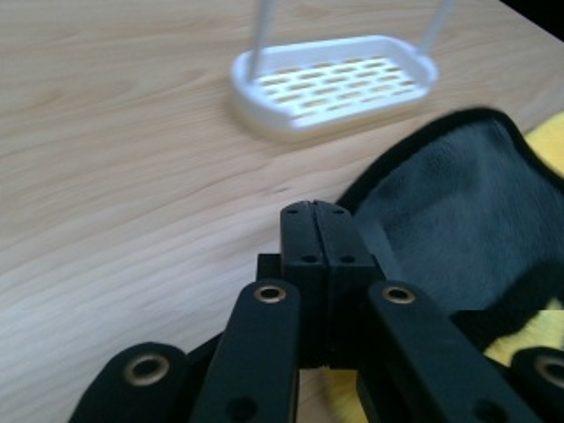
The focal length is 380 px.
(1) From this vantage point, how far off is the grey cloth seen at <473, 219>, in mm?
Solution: ~237 mm
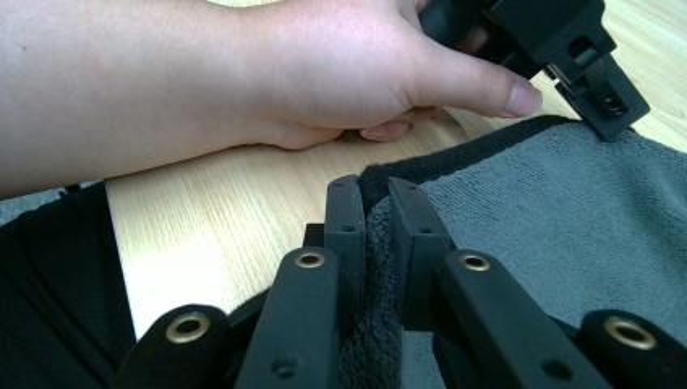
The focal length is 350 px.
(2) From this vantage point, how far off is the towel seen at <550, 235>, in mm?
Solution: ~169 mm
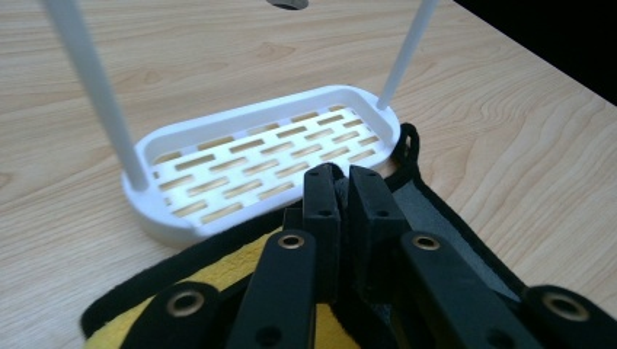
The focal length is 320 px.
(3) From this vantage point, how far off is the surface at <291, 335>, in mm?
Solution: ~48 mm
